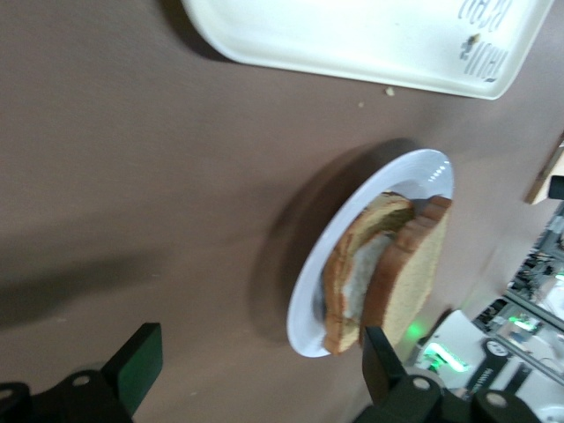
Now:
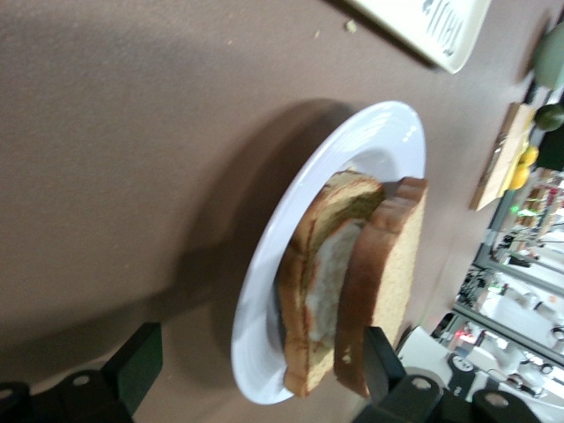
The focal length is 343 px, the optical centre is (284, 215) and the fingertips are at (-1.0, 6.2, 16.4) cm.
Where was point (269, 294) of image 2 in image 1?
[316, 281]
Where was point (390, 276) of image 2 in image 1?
[405, 281]
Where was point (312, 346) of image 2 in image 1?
[345, 321]
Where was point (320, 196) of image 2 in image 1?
[358, 216]
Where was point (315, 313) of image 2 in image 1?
[348, 298]
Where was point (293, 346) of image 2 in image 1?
[331, 320]
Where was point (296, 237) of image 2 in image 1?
[337, 245]
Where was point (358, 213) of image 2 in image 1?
[388, 226]
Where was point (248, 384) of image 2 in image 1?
[296, 342]
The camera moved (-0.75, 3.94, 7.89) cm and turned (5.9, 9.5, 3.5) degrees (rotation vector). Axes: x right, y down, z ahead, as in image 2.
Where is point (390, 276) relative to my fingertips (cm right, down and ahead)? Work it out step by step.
Match in image 1: (405, 281)
Lens distortion: small
Corrected for the turn = (405, 281) rotated by (-5.9, -9.5, -3.5) degrees = (351, 309)
Parallax in x = 351 − 390 = -39 px
Pixels from centre = 351 − 284 = 67 px
Depth = (focal length × move right − pixels from centre × move ahead) ÷ parallax = (343 × (-0.75) − 67 × 7.89) ÷ (-39) = (-257.25 − 528.63) ÷ (-39) = -785.88 ÷ (-39) = 20.2 cm
Right of the camera = (x − centre x) × depth ÷ focal length = (390 − 284) × 20.2 ÷ 343 = 6.2 cm
Down from the camera = (y − centre y) × depth ÷ focal length = (276 − 215) × 20.2 ÷ 343 = 3.6 cm
Offset = (right, down, depth) − fingertips = (6.2, 3.6, 20.2) − (-1.0, 6.2, 16.4) = (7.2, -2.6, 3.8) cm
Would closing now pinch that exact spot? no
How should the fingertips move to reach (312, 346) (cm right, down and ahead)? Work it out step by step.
Match in image 1: (345, 321)
Lens distortion: small
Corrected for the turn = (345, 321) rotated by (-5.9, -9.5, -3.5) degrees = (296, 357)
Parallax in x = 296 − 312 = -16 px
Pixels from centre = 296 − 284 = 12 px
Depth = (focal length × move right − pixels from centre × move ahead) ÷ parallax = (343 × (-0.75) − 12 × 7.89) ÷ (-16) = (-257.25 − 94.68) ÷ (-16) = -351.93 ÷ (-16) = 22.0 cm
Right of the camera = (x − centre x) × depth ÷ focal length = (312 − 284) × 22.0 ÷ 343 = 1.8 cm
Down from the camera = (y − centre y) × depth ÷ focal length = (346 − 215) × 22.0 ÷ 343 = 8.4 cm
Offset = (right, down, depth) − fingertips = (1.8, 8.4, 22.0) − (-1.0, 6.2, 16.4) = (2.8, 2.2, 5.6) cm
Would closing now pinch that exact spot? no
